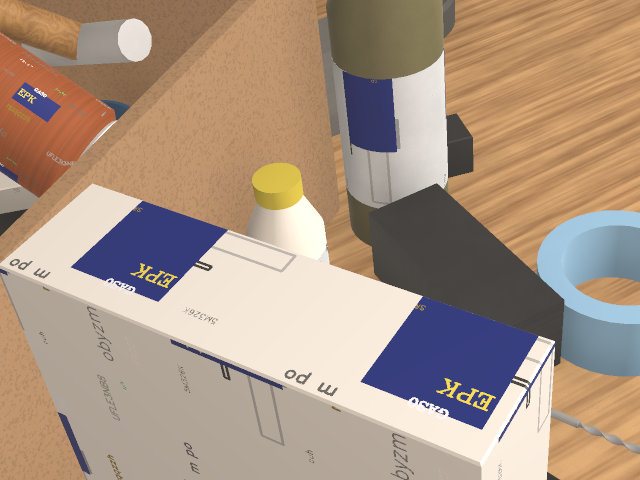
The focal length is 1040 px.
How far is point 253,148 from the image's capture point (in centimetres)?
66.4

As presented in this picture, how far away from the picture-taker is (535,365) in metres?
0.32

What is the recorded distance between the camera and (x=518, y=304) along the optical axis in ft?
2.09

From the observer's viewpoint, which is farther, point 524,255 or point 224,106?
point 524,255

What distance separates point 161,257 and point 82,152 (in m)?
0.23

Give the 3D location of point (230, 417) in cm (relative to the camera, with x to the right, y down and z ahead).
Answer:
(-3.1, 6.1, 35.5)

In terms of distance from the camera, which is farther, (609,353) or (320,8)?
(320,8)

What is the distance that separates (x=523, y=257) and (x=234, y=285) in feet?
1.42

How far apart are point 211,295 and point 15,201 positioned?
32.8cm

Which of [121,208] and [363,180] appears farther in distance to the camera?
[363,180]

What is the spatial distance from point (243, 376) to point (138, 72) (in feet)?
1.69

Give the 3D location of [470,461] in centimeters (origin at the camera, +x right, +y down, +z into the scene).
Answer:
(4.3, 6.3, 29.4)

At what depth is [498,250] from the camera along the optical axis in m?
0.68

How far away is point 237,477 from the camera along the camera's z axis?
0.38m

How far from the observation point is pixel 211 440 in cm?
37.4

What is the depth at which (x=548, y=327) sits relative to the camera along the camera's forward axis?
64.5cm

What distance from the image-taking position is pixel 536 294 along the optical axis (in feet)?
2.11
